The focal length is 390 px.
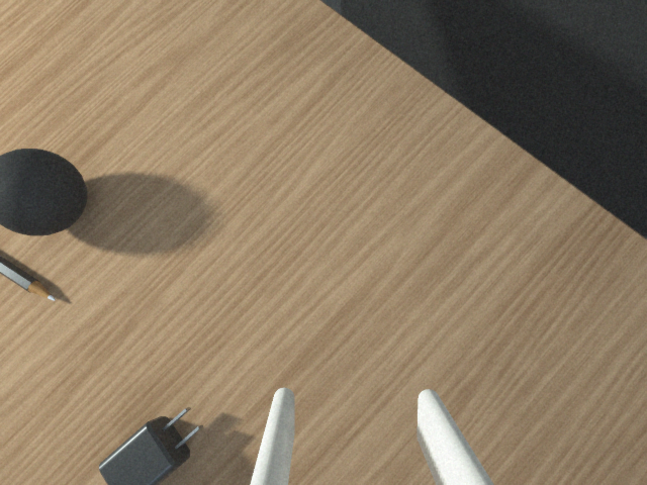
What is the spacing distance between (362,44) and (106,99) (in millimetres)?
199

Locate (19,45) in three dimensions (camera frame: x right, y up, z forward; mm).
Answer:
(-249, 161, 323)

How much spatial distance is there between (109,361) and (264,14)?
0.276 m

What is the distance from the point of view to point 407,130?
27.3 centimetres

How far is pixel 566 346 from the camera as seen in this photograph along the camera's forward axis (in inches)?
9.15

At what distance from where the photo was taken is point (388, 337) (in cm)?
24.3

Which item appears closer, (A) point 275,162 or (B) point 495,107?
(A) point 275,162

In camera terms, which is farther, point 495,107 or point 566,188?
point 495,107

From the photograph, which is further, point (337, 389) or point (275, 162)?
point (275, 162)

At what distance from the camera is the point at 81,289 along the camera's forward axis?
0.271m

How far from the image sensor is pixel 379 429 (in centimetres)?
23.2

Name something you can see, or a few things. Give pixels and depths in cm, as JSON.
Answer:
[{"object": "ball", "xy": [39, 192], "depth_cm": 23.6}, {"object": "charger", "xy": [148, 454], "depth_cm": 21.9}]

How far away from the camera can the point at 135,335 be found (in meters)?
0.260

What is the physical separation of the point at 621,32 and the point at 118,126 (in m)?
0.516

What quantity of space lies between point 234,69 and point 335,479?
28.7cm

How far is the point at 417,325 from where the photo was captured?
0.243 metres

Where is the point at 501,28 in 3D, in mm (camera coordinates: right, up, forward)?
(243, 292, 538)

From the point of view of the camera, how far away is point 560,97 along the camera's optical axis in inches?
21.80
